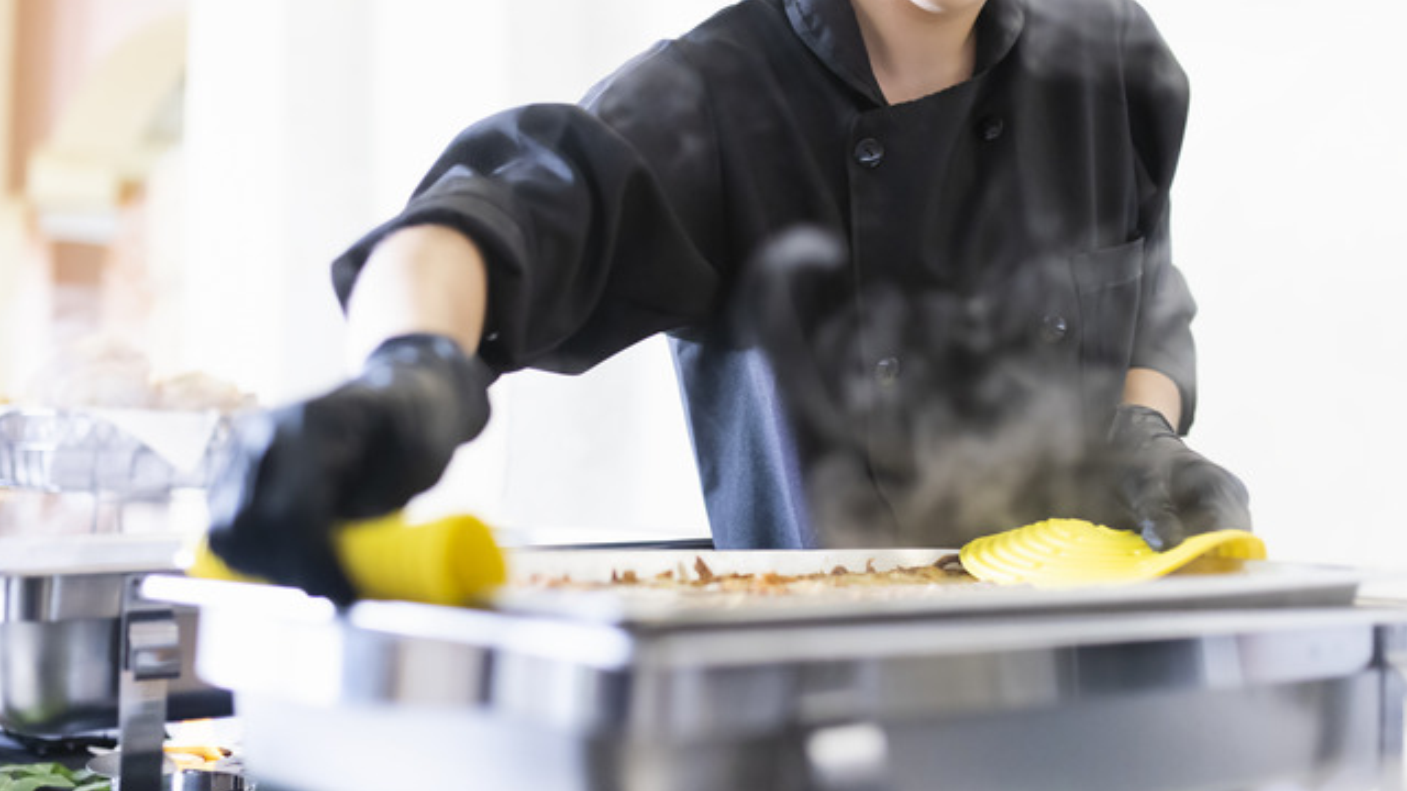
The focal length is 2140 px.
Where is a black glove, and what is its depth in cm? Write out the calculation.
Position in the image: (344, 460)
Edge pixels: (220, 556), (473, 359)
Size in pixels = sqrt((473 - 220)^2 + (556 - 359)^2) = 321 px
Physical size ≈ 16.7 cm
Distance from the camera = focal length * physical size / size in pixels = 2140 * 16.7 / 321 = 111.3 cm
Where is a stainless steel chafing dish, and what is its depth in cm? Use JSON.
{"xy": [805, 719], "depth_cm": 99.5}
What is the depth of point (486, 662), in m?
1.02
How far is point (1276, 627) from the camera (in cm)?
116.6
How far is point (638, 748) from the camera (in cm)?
99.4
